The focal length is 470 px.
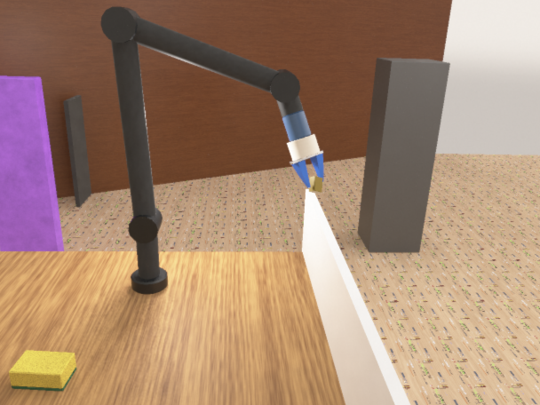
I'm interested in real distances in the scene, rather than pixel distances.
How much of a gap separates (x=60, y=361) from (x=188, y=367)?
241 millimetres

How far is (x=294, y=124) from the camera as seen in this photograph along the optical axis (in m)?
1.115

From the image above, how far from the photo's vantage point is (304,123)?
44.07 inches

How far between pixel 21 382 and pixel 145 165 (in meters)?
0.505

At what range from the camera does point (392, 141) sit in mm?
2708

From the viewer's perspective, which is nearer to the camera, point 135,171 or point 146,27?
point 146,27

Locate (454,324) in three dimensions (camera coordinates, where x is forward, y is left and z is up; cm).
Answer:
(226.0, -88.5, -58.7)

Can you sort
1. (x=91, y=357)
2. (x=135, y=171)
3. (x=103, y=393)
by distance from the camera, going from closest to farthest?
(x=103, y=393) → (x=91, y=357) → (x=135, y=171)

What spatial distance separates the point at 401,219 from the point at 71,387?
2.342 m

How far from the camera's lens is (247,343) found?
101.7 centimetres

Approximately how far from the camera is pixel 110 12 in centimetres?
95.5

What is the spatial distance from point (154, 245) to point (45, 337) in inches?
12.30

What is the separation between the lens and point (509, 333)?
2209 mm

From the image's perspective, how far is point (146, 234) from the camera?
3.717 ft

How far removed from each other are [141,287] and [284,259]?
0.425 meters

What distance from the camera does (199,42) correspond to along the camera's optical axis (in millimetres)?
1038

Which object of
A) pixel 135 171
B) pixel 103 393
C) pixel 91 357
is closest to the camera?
pixel 103 393

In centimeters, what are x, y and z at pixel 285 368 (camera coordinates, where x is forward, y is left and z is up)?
(94.8, -3.1, -33.4)

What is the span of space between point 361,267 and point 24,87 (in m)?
1.987

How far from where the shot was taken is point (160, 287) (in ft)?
3.910

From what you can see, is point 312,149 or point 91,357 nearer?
point 91,357

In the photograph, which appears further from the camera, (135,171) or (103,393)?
(135,171)

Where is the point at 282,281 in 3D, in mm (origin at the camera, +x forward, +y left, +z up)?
(1267, -35, -215)
